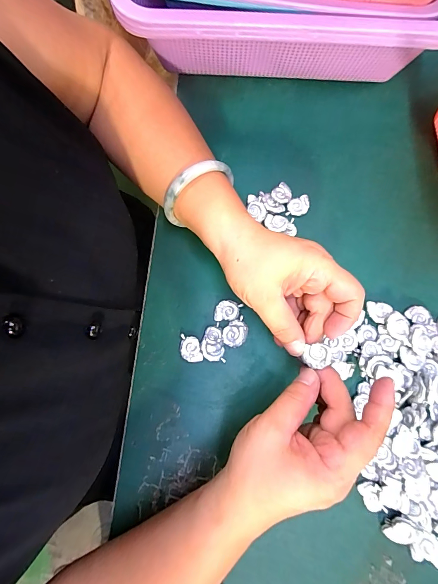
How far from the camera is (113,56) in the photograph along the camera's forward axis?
0.248 m

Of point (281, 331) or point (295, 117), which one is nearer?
point (281, 331)

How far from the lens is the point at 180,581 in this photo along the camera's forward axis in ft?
0.707

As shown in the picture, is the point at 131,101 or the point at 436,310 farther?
the point at 436,310

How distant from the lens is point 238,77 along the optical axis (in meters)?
0.329

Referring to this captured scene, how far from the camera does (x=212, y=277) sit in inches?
12.06

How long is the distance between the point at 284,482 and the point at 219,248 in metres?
0.159

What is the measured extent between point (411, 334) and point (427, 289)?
0.052 m

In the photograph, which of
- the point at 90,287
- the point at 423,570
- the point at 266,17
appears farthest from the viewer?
the point at 423,570

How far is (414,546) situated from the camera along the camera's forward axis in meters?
0.274

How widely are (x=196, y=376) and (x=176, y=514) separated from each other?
0.099 meters

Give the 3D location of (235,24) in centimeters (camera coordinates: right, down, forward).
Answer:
(1.3, -21.3, 23.8)

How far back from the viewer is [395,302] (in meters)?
0.303

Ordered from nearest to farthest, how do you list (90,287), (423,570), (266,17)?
(90,287) < (266,17) < (423,570)

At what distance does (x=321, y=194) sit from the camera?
1.028ft

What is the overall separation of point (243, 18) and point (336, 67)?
11.5cm

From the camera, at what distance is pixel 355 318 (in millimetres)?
229

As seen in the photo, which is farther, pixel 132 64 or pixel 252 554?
pixel 252 554

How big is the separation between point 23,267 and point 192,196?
0.132 meters

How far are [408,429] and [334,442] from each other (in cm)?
10.4

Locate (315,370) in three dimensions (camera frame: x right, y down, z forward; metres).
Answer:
(0.072, 0.056, 0.243)

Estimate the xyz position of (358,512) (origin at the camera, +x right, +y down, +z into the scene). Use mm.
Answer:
(116, 181, 283)

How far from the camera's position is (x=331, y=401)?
0.763 ft
